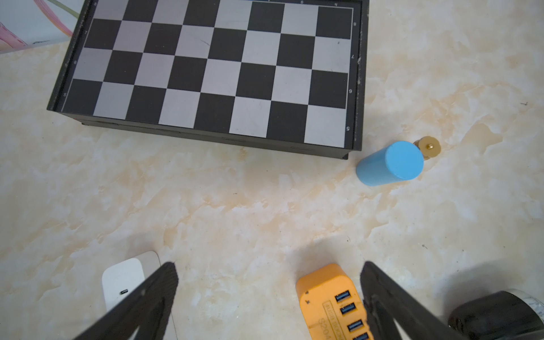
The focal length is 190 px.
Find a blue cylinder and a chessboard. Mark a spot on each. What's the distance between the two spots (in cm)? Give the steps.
Blue cylinder: at (393, 164), depth ~ 14.7 cm
Chessboard: at (242, 72), depth ~ 19.2 cm
Difference in the image plane ~ 15.1 cm
Depth difference = 19.2 - 14.7 = 4.5 cm
Straight-line distance = sqrt(difference in the image plane**2 + depth difference**2) = sqrt(15.1**2 + 4.5**2) = 15.8 cm
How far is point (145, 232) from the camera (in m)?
0.206
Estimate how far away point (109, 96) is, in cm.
19.6
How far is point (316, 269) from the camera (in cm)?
19.1
